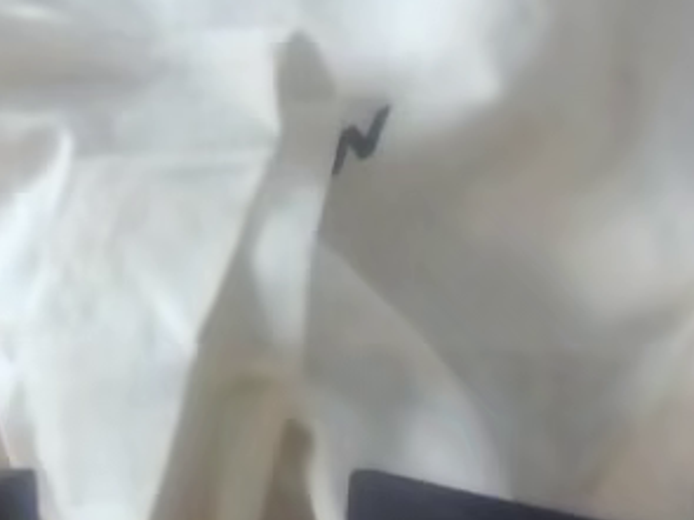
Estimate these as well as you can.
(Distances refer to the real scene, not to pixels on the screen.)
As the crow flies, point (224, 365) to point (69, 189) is 3.7cm.
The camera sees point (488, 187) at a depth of 17.2cm.
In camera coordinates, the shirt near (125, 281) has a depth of 11.9cm.
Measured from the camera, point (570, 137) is 17.8cm away.
